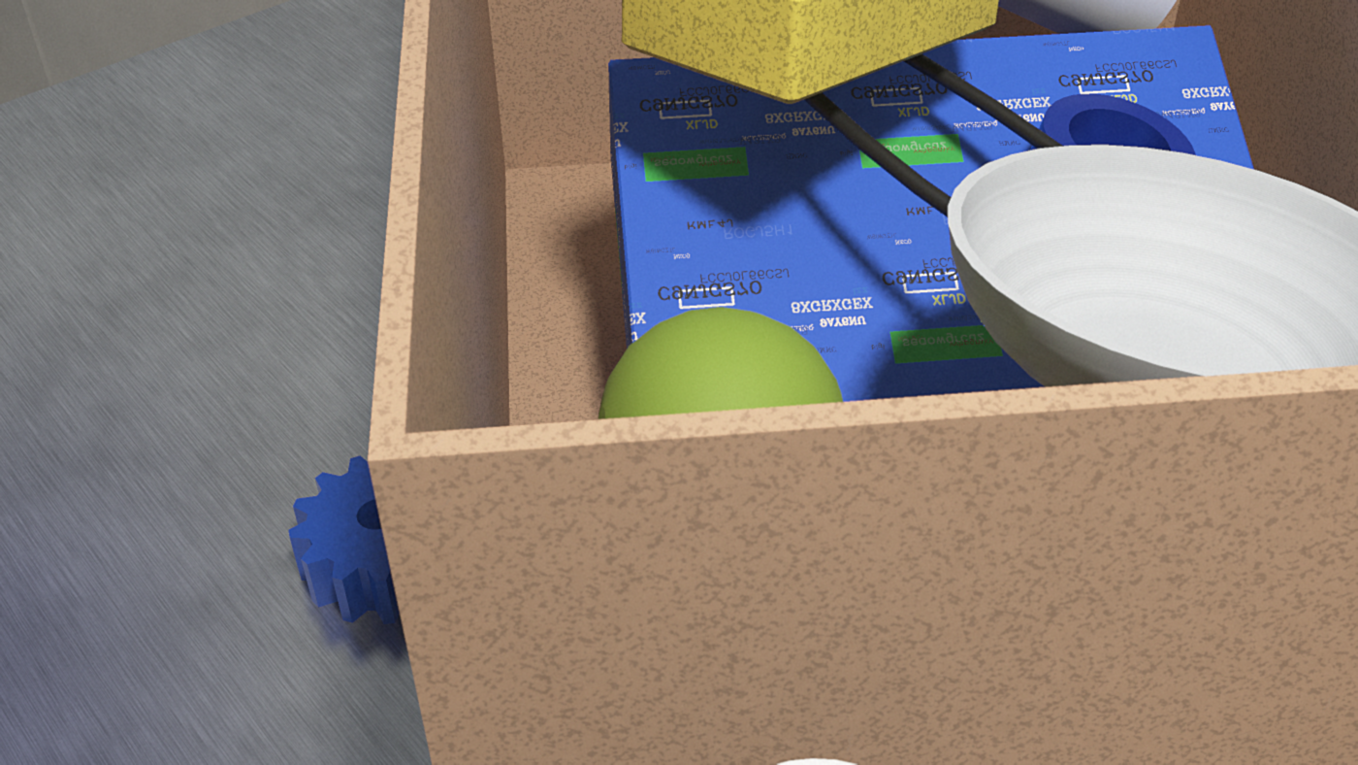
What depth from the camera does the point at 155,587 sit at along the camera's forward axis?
490 mm

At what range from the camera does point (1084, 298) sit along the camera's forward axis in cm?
37.9

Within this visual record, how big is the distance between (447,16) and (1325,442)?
0.768ft

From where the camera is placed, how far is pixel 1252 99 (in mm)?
574

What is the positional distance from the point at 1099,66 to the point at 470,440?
34.5 cm

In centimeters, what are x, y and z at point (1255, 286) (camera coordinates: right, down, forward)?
(14.4, -2.4, 37.6)

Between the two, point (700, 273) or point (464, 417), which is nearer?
point (464, 417)

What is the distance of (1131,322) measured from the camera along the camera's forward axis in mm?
371

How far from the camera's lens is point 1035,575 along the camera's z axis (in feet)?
0.84

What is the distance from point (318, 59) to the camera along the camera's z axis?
736 millimetres

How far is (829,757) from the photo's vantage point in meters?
0.29

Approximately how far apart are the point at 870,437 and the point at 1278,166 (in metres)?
0.39

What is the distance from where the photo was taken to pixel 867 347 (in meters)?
0.46

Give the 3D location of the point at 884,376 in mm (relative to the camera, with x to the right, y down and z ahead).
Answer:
(62, -2, 451)

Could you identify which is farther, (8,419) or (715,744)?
(8,419)

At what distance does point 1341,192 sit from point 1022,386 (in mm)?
153
